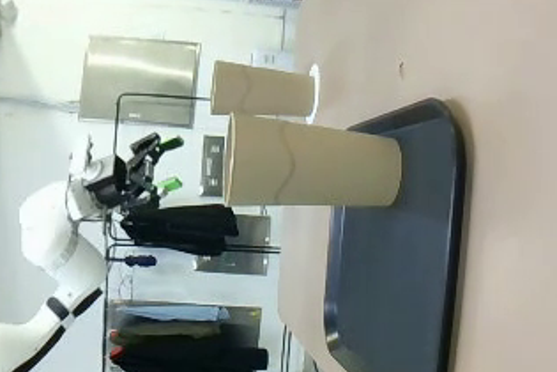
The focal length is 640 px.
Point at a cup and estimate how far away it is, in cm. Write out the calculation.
Location: (282, 162)
Opposite edges: (312, 204), (313, 126)
Size in the image = √((313 − 312)² + (204 − 126)²) = 78 px
Actual size ≈ 7.0 cm
Depth = focal length × actual size / size in the image = 640 × 7.0 / 78 = 57.4 cm
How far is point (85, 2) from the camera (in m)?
4.187
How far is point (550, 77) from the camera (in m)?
0.338
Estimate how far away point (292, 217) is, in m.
1.082
